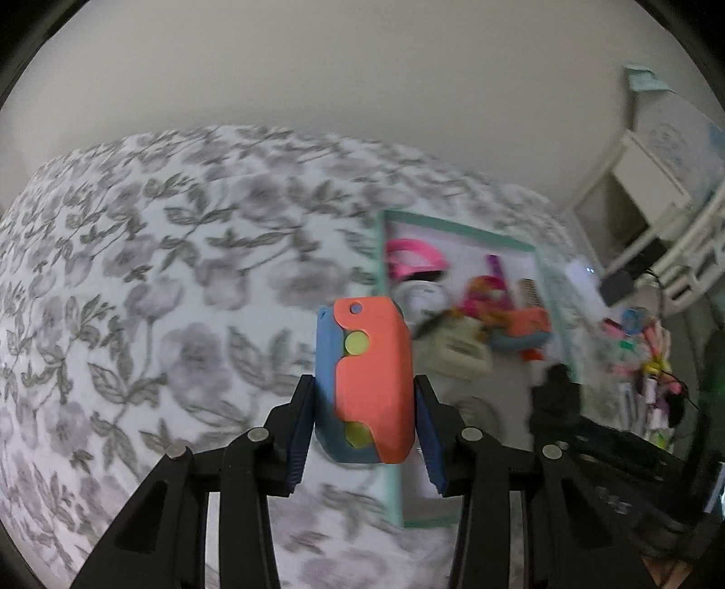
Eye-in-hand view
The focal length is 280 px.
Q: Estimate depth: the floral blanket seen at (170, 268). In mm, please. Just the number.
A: 228
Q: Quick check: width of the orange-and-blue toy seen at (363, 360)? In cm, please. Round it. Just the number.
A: 4
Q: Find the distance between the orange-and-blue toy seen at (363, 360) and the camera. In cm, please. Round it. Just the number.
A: 11
